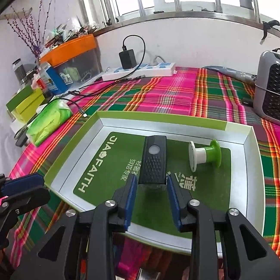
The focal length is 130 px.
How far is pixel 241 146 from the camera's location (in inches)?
5.55

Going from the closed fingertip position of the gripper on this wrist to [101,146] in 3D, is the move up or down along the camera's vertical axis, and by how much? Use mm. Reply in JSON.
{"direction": "up", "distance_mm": 31}

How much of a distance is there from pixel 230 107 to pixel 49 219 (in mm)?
347

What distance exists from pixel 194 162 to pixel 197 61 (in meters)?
0.416

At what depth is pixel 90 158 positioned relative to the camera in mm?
188

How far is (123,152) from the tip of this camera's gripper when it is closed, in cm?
6.9

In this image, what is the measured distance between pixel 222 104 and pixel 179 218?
0.224 metres

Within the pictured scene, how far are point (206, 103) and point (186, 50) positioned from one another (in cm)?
29.4

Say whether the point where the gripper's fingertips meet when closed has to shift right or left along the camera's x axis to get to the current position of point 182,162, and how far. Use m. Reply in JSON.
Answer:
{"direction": "right", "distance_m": 0.039}

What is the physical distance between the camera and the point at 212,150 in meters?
0.122

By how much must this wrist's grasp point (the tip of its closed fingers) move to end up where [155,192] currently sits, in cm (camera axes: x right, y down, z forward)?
(0.5, 1.4, 0.6)

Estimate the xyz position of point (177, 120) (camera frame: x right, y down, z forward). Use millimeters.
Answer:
(48, -26, 166)

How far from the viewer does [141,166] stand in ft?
0.448

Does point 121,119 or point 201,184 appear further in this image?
point 121,119

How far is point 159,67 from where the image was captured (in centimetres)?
35.1

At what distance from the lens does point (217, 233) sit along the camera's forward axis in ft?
0.282

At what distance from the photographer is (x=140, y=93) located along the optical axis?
0.283m

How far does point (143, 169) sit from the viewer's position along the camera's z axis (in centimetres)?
13.3

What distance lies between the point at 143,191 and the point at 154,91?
0.222 meters

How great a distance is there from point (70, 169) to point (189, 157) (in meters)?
0.168

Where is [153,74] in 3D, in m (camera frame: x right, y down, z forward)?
(0.038, -0.196, 0.361)

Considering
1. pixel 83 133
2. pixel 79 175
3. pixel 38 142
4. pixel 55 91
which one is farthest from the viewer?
pixel 55 91

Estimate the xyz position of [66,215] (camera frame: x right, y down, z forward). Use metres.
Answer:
(-0.047, 0.046, 0.064)

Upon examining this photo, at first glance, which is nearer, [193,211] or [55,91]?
[193,211]

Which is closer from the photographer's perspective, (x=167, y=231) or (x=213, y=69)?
(x=167, y=231)

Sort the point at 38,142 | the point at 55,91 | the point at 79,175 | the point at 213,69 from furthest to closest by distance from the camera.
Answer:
the point at 55,91, the point at 213,69, the point at 38,142, the point at 79,175

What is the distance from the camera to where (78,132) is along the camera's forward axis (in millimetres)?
188
